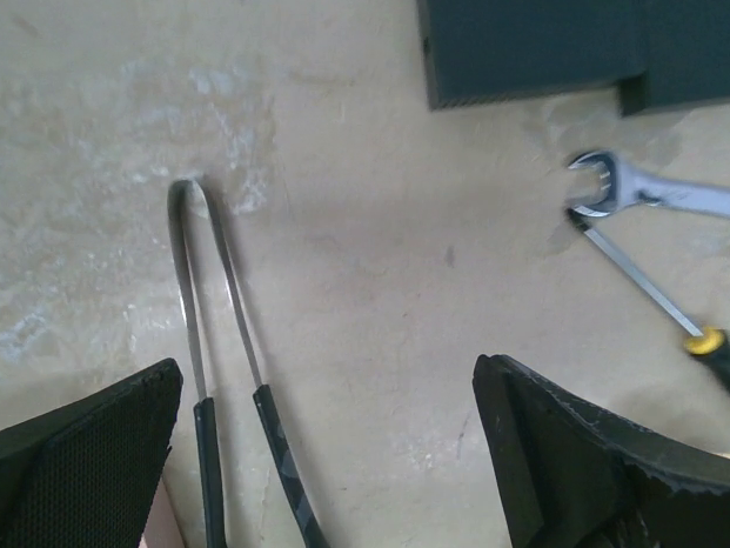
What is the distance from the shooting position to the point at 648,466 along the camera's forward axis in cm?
7.3

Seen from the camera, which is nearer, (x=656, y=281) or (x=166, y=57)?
(x=166, y=57)

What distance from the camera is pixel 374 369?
0.268m

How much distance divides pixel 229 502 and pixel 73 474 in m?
0.199

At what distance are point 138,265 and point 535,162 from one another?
21.2 centimetres

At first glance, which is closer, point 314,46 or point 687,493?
point 687,493

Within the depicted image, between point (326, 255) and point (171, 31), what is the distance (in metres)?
0.134

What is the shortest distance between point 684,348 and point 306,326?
20.9cm

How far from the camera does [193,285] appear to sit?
25.9 cm

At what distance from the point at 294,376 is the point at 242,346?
0.103 feet

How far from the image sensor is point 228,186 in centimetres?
25.6

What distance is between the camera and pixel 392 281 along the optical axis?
10.42 inches

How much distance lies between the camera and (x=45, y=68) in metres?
0.246

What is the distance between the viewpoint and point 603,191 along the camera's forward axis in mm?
265

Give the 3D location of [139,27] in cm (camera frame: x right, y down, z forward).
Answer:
(-11.1, -12.1, 24.7)

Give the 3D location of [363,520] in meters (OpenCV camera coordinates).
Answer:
(-0.001, 0.135, 0.274)

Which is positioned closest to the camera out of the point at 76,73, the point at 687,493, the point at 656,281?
the point at 687,493

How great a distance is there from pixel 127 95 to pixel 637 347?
29.8cm

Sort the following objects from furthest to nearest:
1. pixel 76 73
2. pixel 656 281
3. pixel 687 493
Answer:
1. pixel 656 281
2. pixel 76 73
3. pixel 687 493

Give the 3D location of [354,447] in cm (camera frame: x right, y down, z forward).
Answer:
(-0.6, 9.3, 27.0)

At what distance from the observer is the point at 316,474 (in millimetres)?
270

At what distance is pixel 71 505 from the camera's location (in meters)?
0.090
